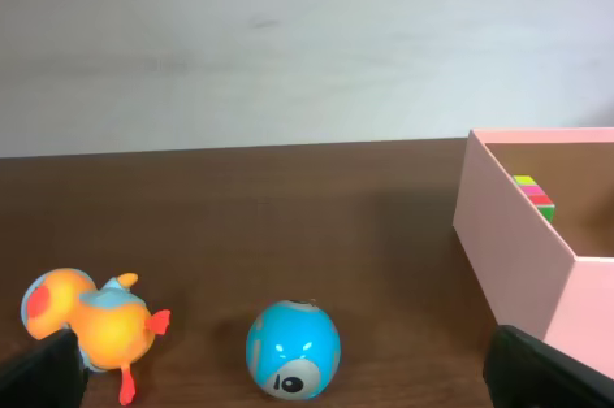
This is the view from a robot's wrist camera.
Which side of the ball needs a block so the orange toy can't slide sideways into it, left or right, from the camera's view? Answer: left
If the arm must approach the orange toy from the side without crossing over the ball in the image, should it come from the right or left? Answer: left
